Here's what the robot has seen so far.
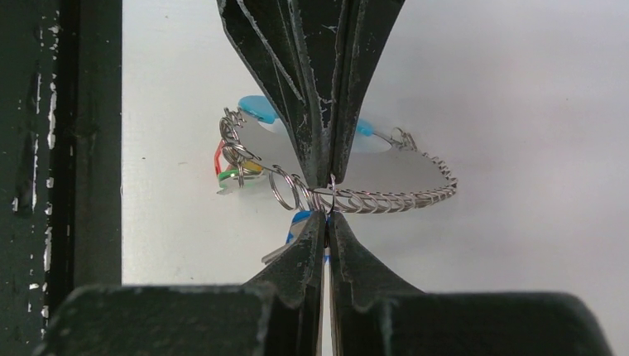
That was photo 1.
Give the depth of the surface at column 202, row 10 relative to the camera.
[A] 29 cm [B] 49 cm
[A]
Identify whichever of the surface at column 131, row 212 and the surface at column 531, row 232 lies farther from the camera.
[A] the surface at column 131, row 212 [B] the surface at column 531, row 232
[B]
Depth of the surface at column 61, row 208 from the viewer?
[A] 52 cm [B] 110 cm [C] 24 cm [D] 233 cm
[C]
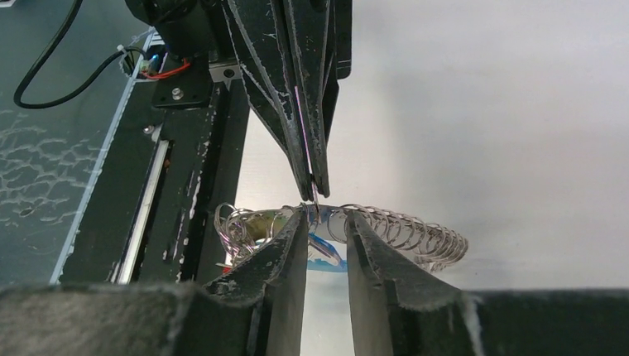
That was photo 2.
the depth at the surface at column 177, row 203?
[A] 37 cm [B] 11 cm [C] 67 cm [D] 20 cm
[A]
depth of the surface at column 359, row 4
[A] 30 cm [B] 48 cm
[B]
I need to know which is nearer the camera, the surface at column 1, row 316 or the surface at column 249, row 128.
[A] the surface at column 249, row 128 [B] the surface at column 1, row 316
[B]
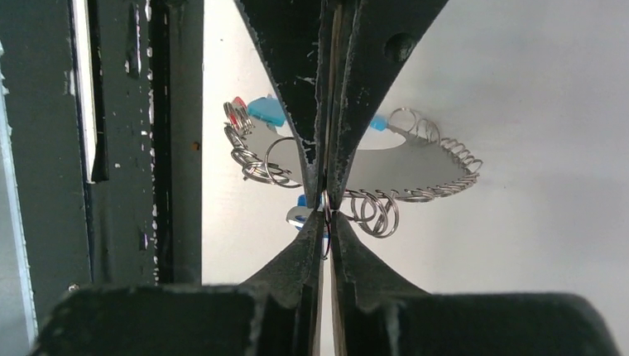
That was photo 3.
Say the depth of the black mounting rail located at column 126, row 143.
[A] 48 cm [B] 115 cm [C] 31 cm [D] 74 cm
[C]
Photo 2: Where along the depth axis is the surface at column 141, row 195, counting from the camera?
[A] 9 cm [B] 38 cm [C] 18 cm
[B]
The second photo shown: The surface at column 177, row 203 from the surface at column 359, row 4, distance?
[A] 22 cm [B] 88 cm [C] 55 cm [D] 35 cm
[D]
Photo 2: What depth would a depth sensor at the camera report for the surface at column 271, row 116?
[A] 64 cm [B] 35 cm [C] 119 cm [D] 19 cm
[D]
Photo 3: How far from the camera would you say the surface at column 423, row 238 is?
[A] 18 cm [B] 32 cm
[B]
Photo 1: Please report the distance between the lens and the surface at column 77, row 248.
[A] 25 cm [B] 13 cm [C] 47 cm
[A]
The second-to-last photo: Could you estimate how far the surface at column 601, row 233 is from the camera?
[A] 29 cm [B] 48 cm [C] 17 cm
[A]
